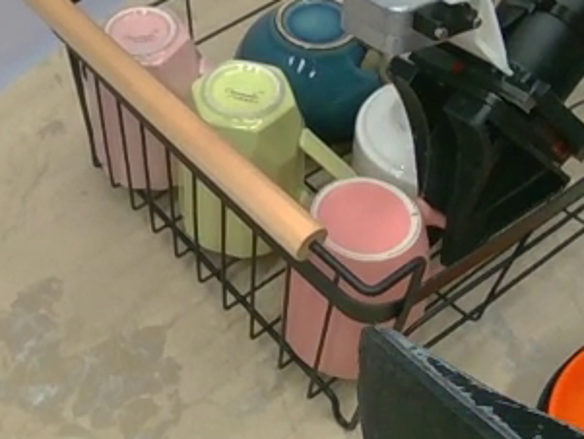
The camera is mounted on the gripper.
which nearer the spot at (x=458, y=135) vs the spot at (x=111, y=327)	The spot at (x=458, y=135).
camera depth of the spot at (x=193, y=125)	39.3 cm.
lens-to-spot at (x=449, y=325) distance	56.9 cm.
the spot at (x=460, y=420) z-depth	10.4 cm.
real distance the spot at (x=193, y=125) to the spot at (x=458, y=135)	13.4 cm.
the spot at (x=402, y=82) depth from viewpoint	43.4 cm.
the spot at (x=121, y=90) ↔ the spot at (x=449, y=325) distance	27.5 cm.
